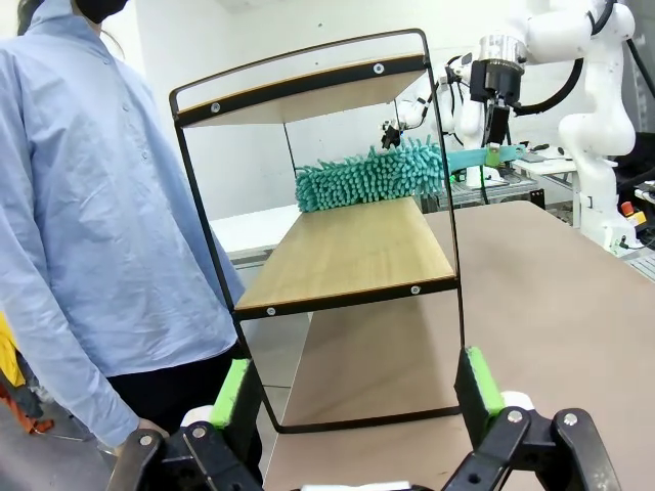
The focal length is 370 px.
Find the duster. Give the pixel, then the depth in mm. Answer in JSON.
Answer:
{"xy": [374, 177], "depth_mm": 595}

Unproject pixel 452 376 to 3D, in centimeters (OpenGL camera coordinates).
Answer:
(14.1, -13.5, -41.3)

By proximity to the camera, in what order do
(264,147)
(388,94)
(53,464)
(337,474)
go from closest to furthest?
(337,474) < (388,94) < (53,464) < (264,147)

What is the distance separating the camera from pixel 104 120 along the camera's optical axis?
39.9 centimetres

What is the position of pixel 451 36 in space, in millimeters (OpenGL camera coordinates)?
(1092, 2134, -2890)

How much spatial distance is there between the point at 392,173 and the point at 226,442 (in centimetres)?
53.9

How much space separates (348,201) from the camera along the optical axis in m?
0.620

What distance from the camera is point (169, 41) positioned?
1.838 m

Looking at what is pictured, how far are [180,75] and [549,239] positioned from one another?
2229 mm

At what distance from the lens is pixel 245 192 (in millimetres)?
2898

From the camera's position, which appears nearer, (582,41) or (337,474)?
(337,474)

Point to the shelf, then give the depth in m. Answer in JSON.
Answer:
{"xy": [349, 252], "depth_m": 0.403}

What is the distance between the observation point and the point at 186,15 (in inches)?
80.51

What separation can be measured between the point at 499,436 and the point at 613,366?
0.388 m

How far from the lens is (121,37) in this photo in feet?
4.879

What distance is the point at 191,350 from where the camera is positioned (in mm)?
500

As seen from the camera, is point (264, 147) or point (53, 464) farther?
point (264, 147)

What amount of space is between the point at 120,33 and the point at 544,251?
7.071ft

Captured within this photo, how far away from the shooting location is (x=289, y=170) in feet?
11.401
